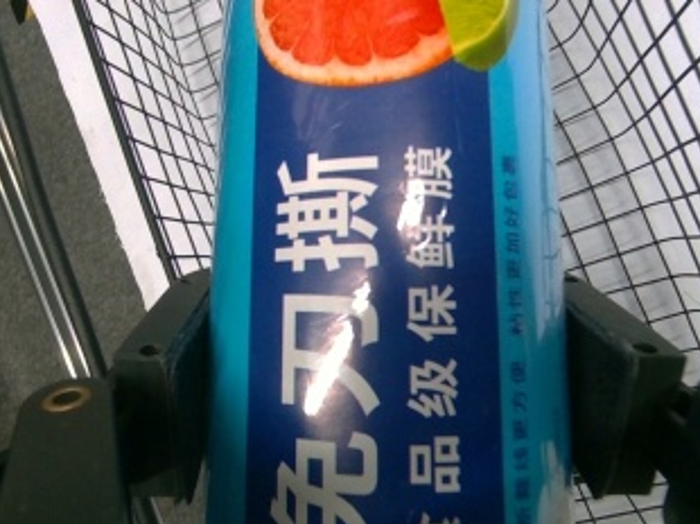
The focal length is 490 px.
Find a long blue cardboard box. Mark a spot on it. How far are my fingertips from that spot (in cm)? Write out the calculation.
Where the fingertips would meet: pixel (364, 303), depth: about 11.4 cm
Long blue cardboard box: pixel (387, 294), depth: about 6.3 cm
Forward = object depth - fingertip depth = 6.3 - 11.4 = -5.1 cm
Right of the fingertips: about -0.1 cm
Down from the fingertips: about -0.4 cm
Distance = sqrt(forward^2 + right^2 + down^2) = sqrt((-5.1)^2 + (-0.1)^2 + (-0.4)^2) = 5.1 cm
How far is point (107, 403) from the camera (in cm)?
6.6
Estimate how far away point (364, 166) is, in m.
0.065
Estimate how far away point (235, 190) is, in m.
0.071
